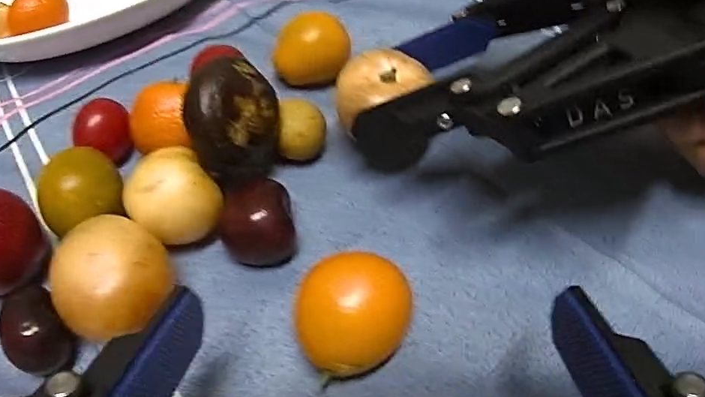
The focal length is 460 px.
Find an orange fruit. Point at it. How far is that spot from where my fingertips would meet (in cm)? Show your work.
Where the fingertips would meet: pixel (374, 280), depth ≈ 13.1 cm
Orange fruit: pixel (352, 312), depth ≈ 12.4 cm
Forward = object depth - fingertip depth = 12.4 - 13.1 = -0.7 cm
Right of the fingertips ≈ -0.6 cm
Down from the fingertips ≈ 0.8 cm
Distance = sqrt(forward^2 + right^2 + down^2) = sqrt((-0.7)^2 + (-0.6)^2 + 0.8^2) = 1.2 cm
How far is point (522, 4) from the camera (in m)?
0.190
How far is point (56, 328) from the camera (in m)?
0.121
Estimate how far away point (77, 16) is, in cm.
28.0
